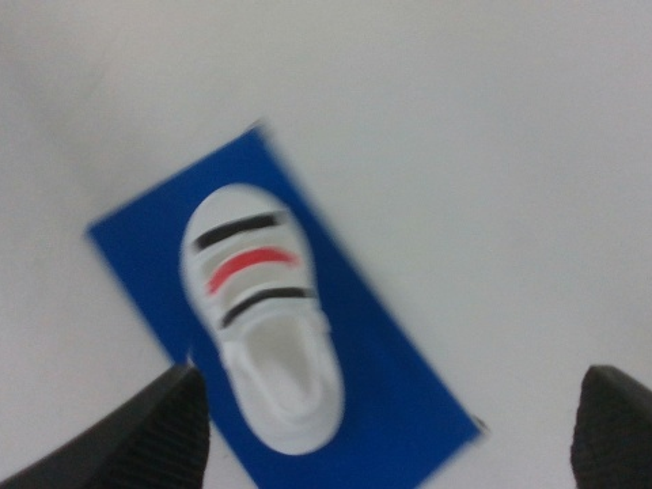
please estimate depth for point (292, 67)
I'd say 34.7 cm.
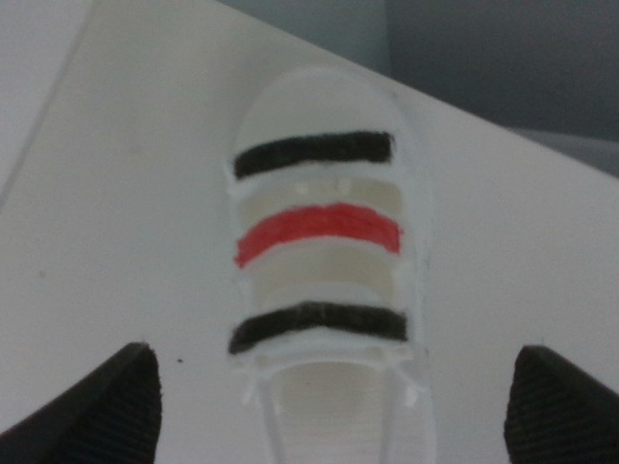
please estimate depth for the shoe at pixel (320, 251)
I'd say 15.9 cm.
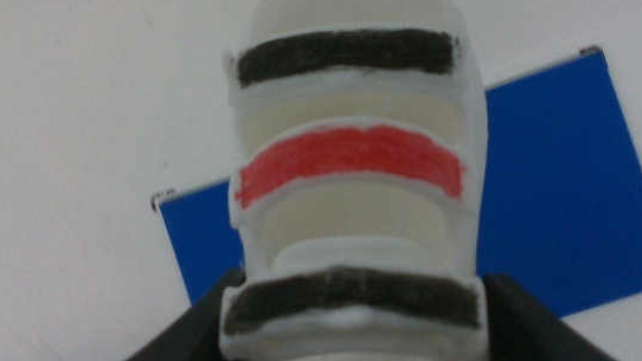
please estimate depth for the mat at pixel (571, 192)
I'd say 21.0 cm.
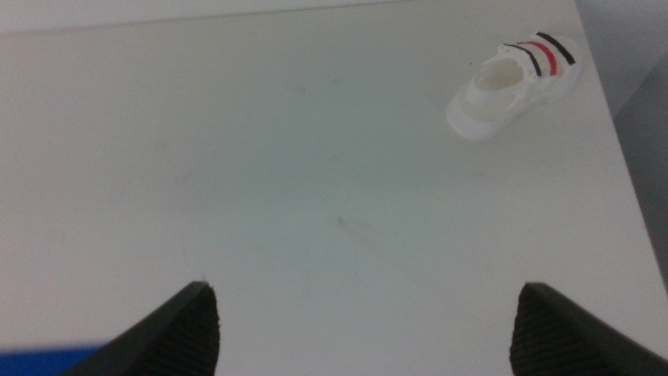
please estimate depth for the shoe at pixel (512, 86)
I'd say 40.0 cm.
